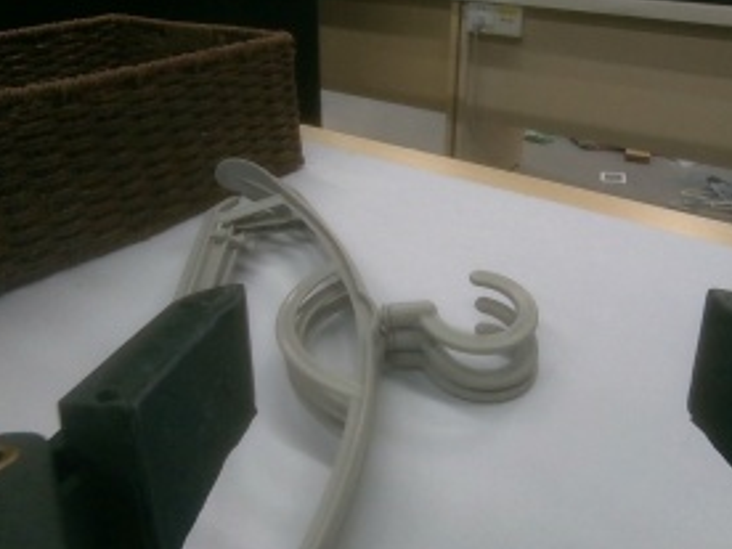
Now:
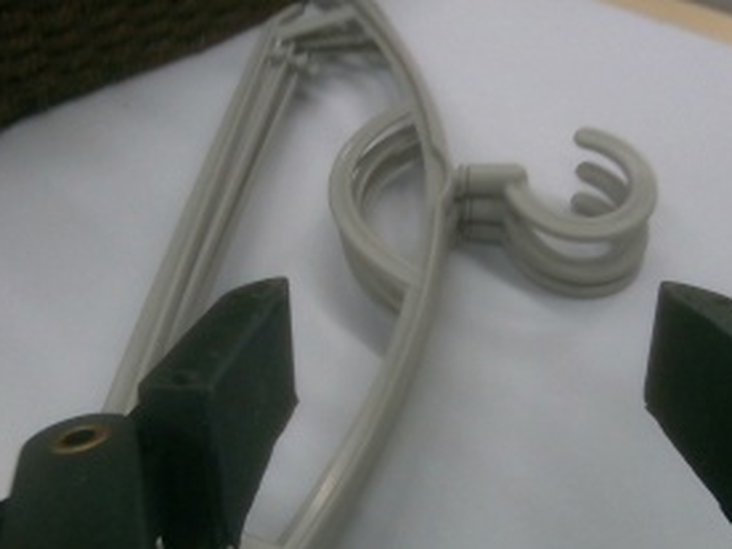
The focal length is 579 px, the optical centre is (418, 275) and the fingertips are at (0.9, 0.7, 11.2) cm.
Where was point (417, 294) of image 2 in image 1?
[359, 403]
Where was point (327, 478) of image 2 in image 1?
out of view
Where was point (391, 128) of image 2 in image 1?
[322, 284]
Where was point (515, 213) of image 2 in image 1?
[431, 338]
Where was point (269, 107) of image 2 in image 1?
[215, 276]
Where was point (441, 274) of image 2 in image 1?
[376, 394]
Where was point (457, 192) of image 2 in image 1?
[382, 326]
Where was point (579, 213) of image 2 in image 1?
[481, 334]
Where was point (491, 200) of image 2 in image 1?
[411, 331]
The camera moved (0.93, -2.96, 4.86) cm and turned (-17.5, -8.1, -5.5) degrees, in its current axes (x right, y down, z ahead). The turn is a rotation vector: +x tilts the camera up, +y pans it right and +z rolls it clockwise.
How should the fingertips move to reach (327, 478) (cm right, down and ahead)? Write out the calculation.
Same point in image 1: out of view, so can't triangulate
Estimated depth ≈ 18.4 cm
Right of the camera = (x - centre x) · depth / focal length = (327 - 418) · 18.4 / 579 = -2.9 cm
Down from the camera = (y - centre y) · depth / focal length = (478 - 275) · 18.4 / 579 = 6.5 cm
From the fingertips = (right, down, depth) - fingertips = (-2.9, 6.5, 18.4) - (0.9, 0.7, 11.2) = (-3.8, 5.8, 7.2) cm
Would closing now pinch that exact spot? no
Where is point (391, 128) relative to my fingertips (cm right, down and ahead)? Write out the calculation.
Same point in image 1: (322, 284)
Lens distortion: small
Corrected for the turn = (322, 284) rotated by (17.5, 8.1, 5.5) degrees = (411, 98)
Parallax in y = 98 - 128 = -30 px
Pixels from centre = 98 - 275 = -177 px
Depth = (focal length · move down - pixels from centre · move ahead) / parallax = (579 · (-2.96) - (-177) · 4.86) / (-30) = (-1713.84 - (-860.22)) / (-30) = -853.62 / (-30) = 28.5 cm
Right of the camera = (x - centre x) · depth / focal length = (391 - 418) · 28.5 / 579 = -1.3 cm
Down from the camera = (y - centre y) · depth / focal length = (128 - 275) · 28.5 / 579 = -7.2 cm
From the fingertips = (right, down, depth) - fingertips = (-1.3, -7.2, 28.5) - (0.9, 0.7, 11.2) = (-2.2, -7.9, 17.3) cm
Would closing now pinch that exact spot? no
